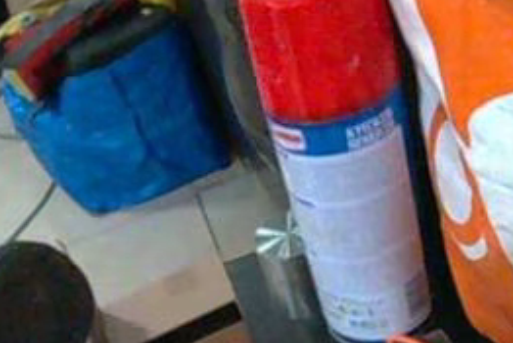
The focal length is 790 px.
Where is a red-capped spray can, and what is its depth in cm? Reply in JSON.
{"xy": [316, 12], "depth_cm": 29.6}
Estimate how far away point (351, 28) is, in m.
0.300
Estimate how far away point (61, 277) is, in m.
0.097
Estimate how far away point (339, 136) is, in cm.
33.3
